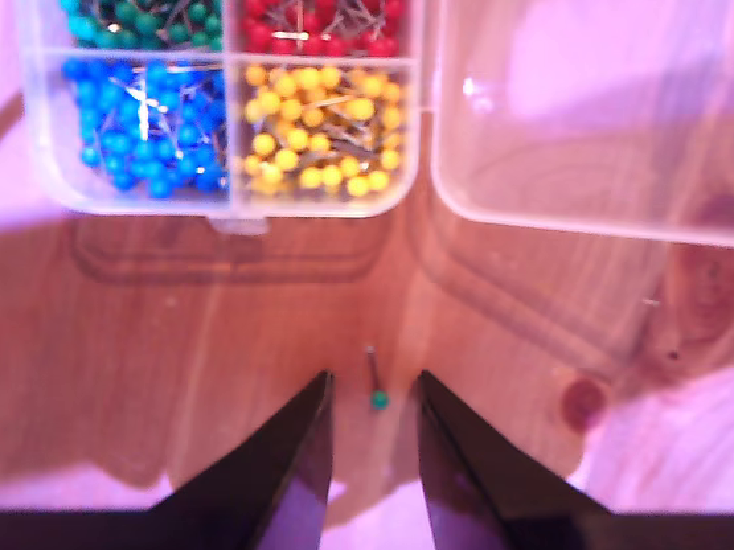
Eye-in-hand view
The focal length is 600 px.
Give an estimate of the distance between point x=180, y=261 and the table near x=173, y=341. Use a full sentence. The distance of point x=180, y=261 from the table near x=173, y=341 is about 0.7 in.
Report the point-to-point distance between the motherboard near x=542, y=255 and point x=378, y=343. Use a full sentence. I don't see any motherboard in this image.
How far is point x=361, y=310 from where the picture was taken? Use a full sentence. Relative to the camera, point x=361, y=310 sits at a depth of 5.1 in.
